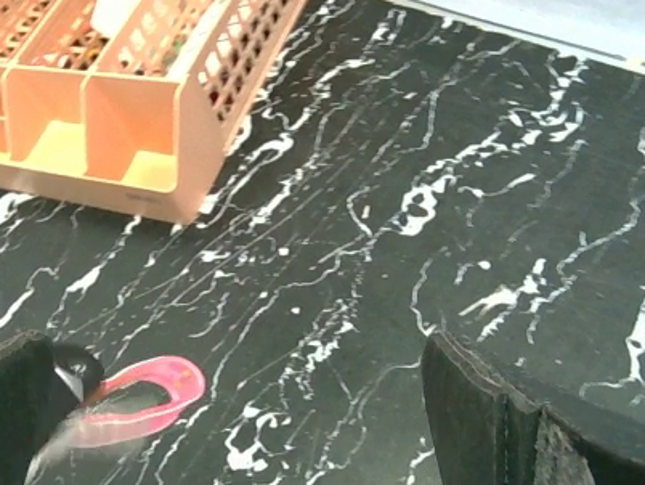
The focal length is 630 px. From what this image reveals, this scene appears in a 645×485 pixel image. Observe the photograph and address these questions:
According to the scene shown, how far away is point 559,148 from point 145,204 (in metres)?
0.302

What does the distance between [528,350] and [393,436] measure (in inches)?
3.72

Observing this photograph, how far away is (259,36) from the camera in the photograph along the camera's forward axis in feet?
1.739

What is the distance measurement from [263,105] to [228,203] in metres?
0.102

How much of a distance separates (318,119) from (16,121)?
245mm

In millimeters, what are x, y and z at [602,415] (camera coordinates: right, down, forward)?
(41, 26, 95)

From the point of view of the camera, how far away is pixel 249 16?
0.508 meters

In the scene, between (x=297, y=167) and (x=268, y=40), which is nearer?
(x=297, y=167)

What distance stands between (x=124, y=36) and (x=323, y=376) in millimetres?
304

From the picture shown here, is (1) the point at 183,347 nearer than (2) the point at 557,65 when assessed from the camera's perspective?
Yes

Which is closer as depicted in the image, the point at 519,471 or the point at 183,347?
the point at 519,471

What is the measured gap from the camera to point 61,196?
1.685 feet

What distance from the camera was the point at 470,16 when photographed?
55.0 centimetres

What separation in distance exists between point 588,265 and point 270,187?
22.7 centimetres

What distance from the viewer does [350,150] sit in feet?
1.608

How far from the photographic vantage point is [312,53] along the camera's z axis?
557 millimetres

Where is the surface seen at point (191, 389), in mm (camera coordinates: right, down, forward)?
(-86, 96, 404)

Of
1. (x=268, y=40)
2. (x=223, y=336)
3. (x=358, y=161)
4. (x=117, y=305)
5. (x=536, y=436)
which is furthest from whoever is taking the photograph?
(x=268, y=40)

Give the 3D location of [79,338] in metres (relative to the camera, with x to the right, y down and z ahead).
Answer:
(-0.176, 0.069, 0.441)

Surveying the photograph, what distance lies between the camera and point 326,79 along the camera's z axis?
538 mm

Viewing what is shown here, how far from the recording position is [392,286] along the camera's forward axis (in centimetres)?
42.0

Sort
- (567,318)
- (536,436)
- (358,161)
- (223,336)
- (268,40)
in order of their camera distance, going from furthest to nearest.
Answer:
(268,40), (358,161), (223,336), (567,318), (536,436)

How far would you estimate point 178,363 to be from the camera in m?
0.416
